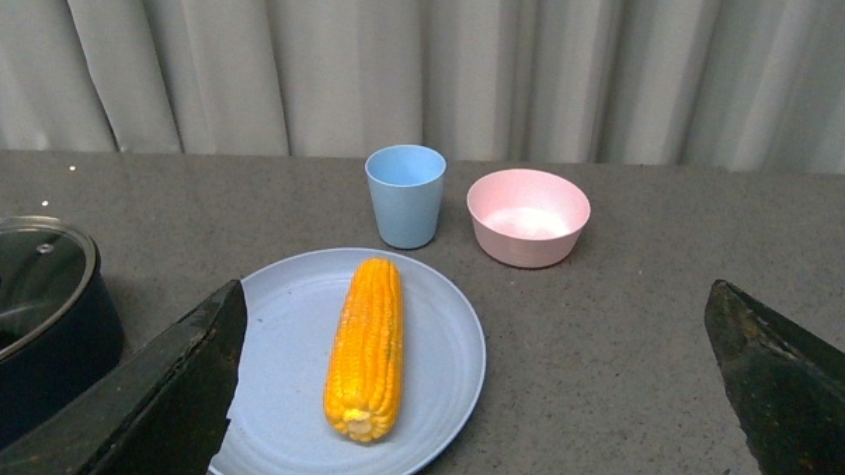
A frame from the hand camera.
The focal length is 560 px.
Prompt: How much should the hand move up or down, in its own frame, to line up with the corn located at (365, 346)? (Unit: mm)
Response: For the arm to point straight at the corn located at (365, 346), its up/down shift in the tool frame is 230 mm down.

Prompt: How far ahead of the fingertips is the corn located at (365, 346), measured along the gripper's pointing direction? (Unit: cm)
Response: Depth-wise, along the approach, the corn located at (365, 346) lies in front of the fingers by 19.6 cm.

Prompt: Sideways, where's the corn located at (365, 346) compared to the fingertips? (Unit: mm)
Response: Centering the tool tip on the corn located at (365, 346) calls for a sideways translation of 45 mm left.

